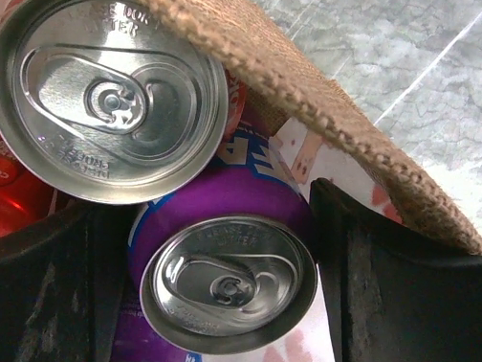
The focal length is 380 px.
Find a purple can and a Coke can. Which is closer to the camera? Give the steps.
Purple can: at (139, 349), depth ≈ 12.4 cm
Coke can: at (111, 107), depth ≈ 8.7 cm
Depths: 8.7 < 12.4
Closer: Coke can
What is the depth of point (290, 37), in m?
0.20
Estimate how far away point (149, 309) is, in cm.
11.0
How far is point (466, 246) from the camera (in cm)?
7.9
